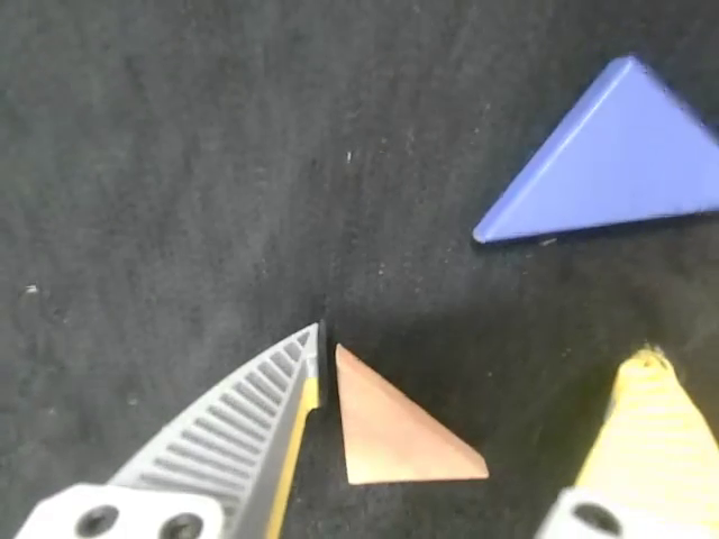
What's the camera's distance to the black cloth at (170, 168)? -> 11.2 centimetres.
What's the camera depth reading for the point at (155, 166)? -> 11.2 centimetres.
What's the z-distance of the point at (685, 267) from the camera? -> 12.1 centimetres.
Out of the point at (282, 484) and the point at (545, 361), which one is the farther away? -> The point at (545, 361).
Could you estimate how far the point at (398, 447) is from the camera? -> 11.9 centimetres.
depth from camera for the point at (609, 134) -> 10.2 centimetres.
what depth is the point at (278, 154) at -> 11.1 centimetres.
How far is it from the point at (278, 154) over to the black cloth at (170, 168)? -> 2.4 centimetres.
